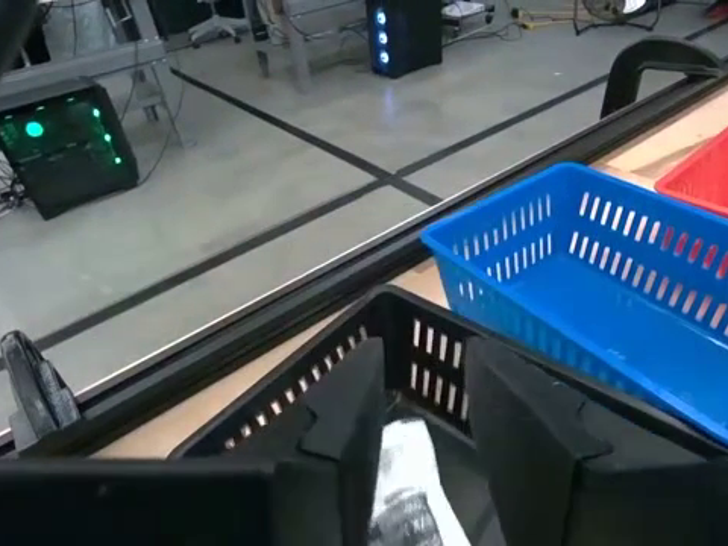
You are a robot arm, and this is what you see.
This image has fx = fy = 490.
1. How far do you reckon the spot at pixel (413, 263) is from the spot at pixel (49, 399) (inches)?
8.0
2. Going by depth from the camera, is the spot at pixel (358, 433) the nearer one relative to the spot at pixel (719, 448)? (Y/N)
Y
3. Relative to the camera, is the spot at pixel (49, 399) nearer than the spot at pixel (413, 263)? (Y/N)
Y
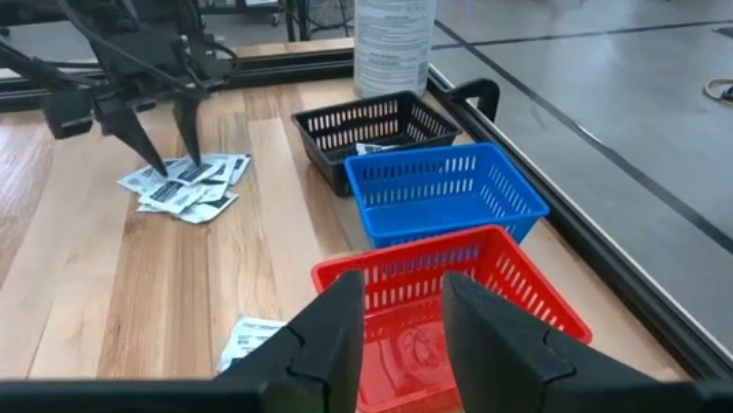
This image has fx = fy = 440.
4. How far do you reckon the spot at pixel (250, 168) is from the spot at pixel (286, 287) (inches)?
7.2
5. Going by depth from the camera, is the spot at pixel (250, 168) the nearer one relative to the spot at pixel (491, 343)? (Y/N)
N
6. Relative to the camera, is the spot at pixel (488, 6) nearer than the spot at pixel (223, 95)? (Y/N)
N
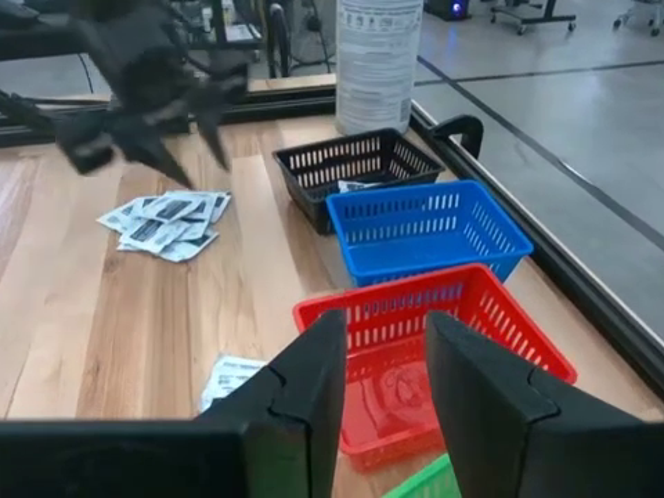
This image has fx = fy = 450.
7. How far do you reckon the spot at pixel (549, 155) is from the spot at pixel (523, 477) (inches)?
99.6
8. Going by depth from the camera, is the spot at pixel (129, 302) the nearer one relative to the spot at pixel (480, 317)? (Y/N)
N
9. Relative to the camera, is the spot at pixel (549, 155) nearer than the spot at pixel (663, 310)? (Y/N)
N
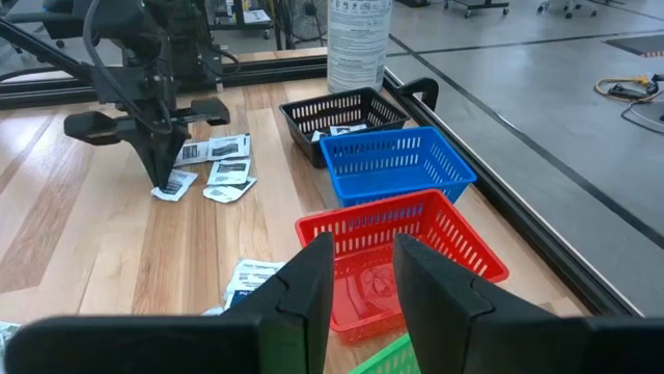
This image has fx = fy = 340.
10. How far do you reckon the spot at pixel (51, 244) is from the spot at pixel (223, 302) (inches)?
8.2
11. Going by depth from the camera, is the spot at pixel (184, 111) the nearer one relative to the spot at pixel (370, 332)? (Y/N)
N
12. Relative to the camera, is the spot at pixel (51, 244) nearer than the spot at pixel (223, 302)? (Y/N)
N
